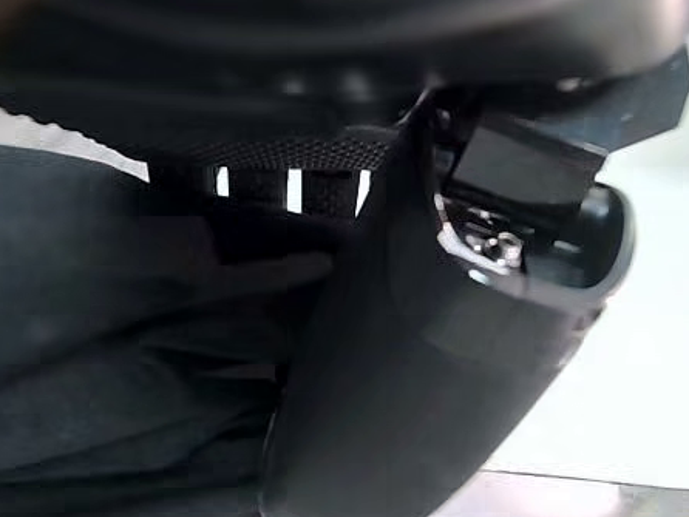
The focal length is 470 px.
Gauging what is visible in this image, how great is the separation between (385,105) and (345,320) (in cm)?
2.9

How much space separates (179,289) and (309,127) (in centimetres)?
4.4

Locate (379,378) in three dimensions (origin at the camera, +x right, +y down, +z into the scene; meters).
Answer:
(0.004, 0.016, 0.062)

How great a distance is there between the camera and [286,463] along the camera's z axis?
77 mm

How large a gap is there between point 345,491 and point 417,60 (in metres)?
0.06

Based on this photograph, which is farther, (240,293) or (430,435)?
(240,293)

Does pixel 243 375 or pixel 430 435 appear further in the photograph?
pixel 243 375

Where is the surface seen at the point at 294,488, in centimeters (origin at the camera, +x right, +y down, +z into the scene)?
(-0.8, 3.8, 7.7)

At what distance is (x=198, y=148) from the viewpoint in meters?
0.08

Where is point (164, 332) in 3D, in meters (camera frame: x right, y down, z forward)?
(-0.035, 0.015, 0.090)

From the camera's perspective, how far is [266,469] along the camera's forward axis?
0.08m

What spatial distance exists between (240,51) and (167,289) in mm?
54

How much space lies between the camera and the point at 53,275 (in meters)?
0.08

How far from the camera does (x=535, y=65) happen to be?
0.05 meters

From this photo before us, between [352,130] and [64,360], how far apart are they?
0.07 metres

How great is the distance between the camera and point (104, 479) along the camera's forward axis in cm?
9.1

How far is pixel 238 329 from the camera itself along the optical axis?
93 millimetres

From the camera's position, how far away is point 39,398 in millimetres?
83

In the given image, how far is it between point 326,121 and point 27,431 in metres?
0.08

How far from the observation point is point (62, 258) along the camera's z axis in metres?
0.08
